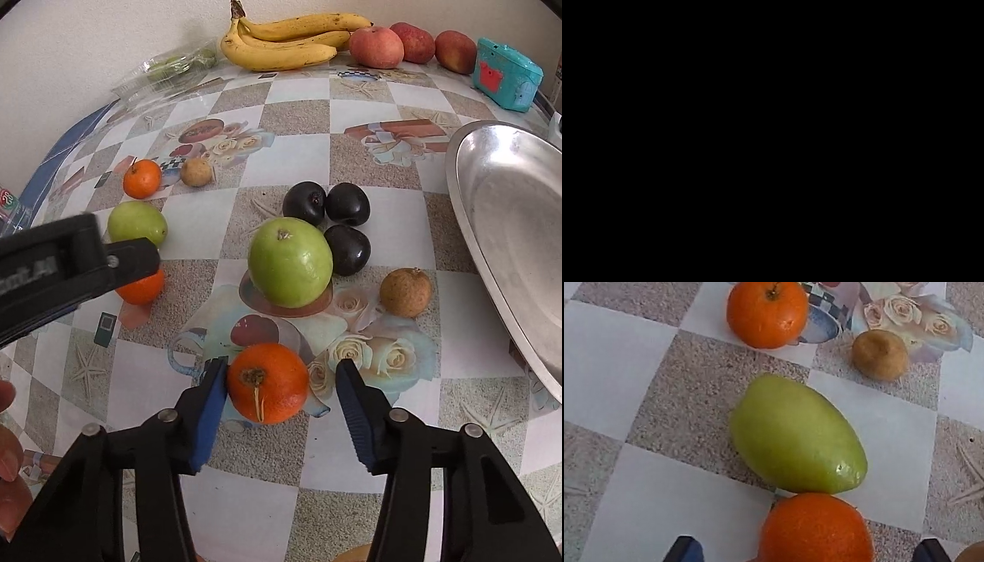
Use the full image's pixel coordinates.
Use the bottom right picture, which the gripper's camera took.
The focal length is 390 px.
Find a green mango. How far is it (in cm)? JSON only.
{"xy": [798, 442], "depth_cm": 13.0}
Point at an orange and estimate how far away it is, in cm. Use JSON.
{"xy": [815, 546], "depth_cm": 11.7}
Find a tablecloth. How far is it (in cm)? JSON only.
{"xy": [594, 399], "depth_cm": 15.4}
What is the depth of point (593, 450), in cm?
14.6
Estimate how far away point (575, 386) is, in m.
0.153
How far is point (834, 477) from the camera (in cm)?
13.5
